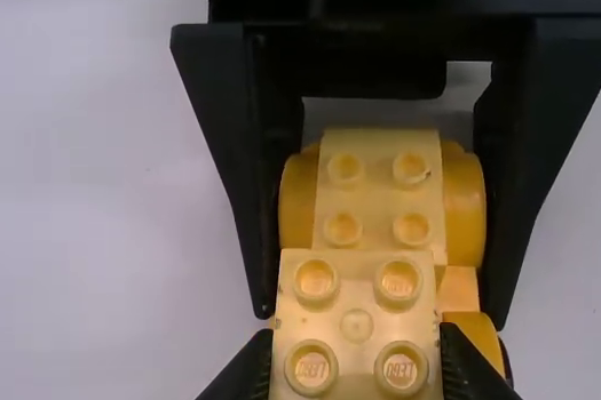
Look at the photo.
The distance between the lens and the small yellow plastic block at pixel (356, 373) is 8.3 cm.
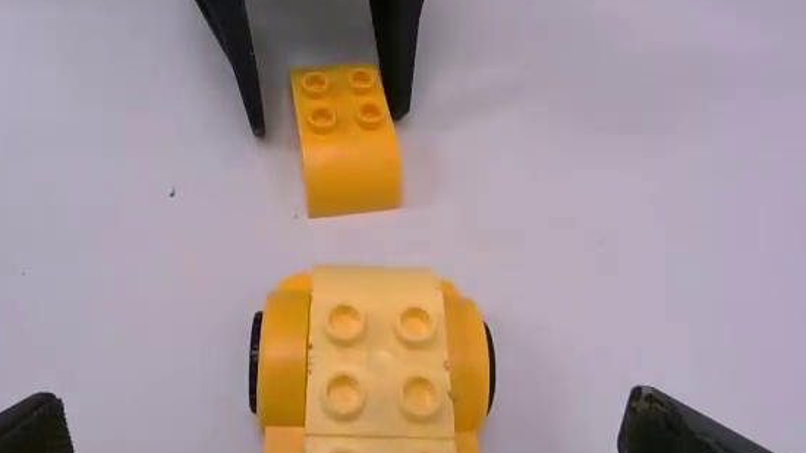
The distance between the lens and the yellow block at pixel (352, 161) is 18.6 cm.
